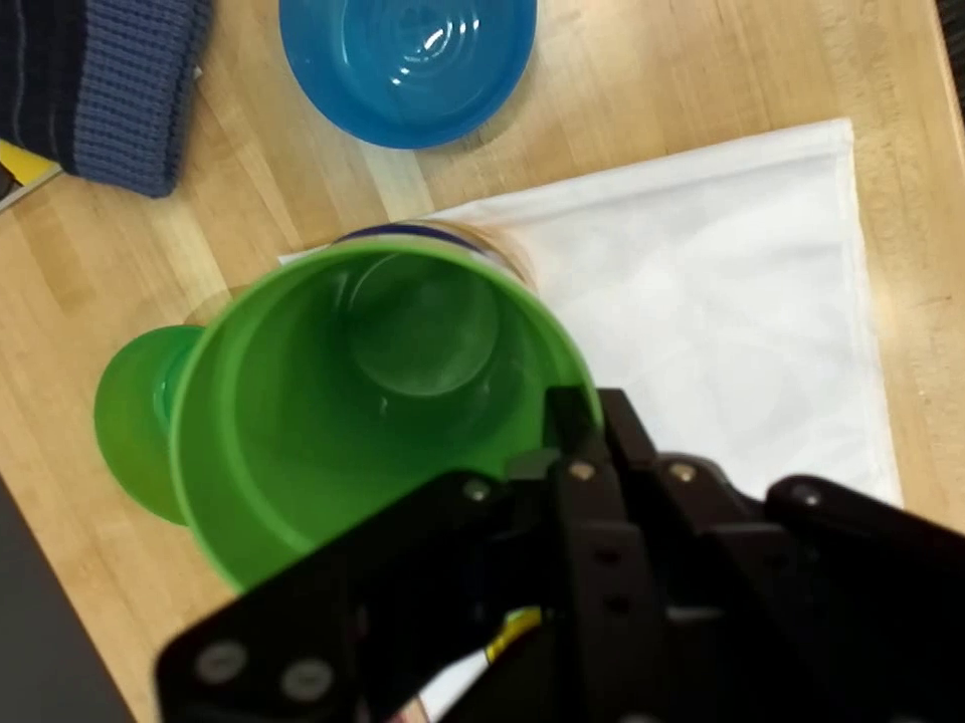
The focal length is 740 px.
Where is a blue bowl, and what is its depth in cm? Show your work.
Pixel: (407, 66)
Edges: (295, 74), (521, 74)
Size in the image = 521 − 295 = 226 px
Physical size ≈ 11.3 cm
Depth = focal length × physical size / size in the image = 740 × 11.3 / 226 = 37.0 cm
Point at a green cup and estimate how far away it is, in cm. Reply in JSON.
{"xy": [367, 375], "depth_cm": 27.6}
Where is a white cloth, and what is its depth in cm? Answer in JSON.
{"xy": [694, 249], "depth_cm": 39.4}
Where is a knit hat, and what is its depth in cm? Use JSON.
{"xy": [59, 71], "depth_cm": 38.2}
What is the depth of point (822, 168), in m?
0.370
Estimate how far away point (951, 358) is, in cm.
39.8
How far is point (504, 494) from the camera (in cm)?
11.9
